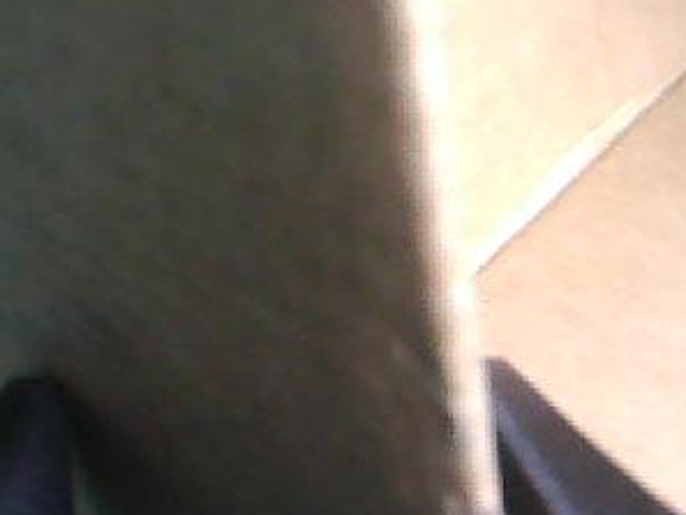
(1) Does the surface at (403, 292) lie beyond 0.2 m of the camera?
A. Yes
B. No
Solution: B.
(2) Which is at a greater distance from the camera, the surface at (354, 112) or the surface at (303, 453)?
A. the surface at (303, 453)
B. the surface at (354, 112)
Solution: A.
(3) Give me the range from the camera to the surface at (165, 190).
A. 0.041 m
B. 0.310 m
C. 0.159 m
D. 0.081 m
Solution: D.
(4) need distance the surface at (165, 190) to the surface at (354, 112)
Solution: 0.023 m
(5) Tell me how far into the scene the surface at (539, 495) sits, measured from the camera.
A. 0.092 m
B. 0.307 m
C. 0.168 m
D. 0.051 m
Solution: A.
(6) If you stretched a string from the surface at (435, 472) straight to the surface at (403, 292), how long would it be?
Solution: 0.016 m
(7) What's the distance to the surface at (426, 421) from the camera position?
A. 0.039 m
B. 0.296 m
C. 0.077 m
D. 0.151 m
Solution: C.
(8) How far from the camera would you say the surface at (435, 472) is?
A. 0.080 m
B. 0.166 m
C. 0.038 m
Solution: A.
